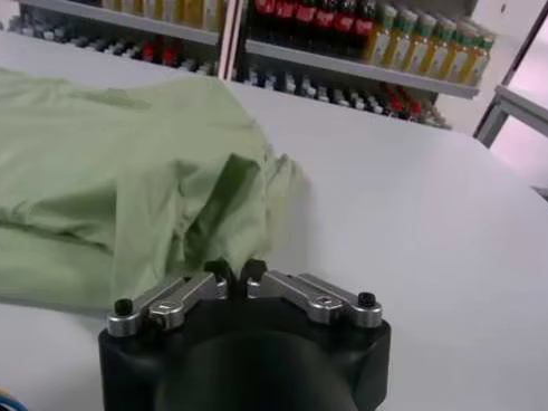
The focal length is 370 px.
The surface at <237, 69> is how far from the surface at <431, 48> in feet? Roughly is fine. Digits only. 2
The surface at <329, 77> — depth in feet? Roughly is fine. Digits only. 5
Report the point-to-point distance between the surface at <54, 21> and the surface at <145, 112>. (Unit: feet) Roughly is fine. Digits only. 5
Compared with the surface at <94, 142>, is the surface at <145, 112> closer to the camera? no
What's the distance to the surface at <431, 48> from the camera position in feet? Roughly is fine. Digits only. 4
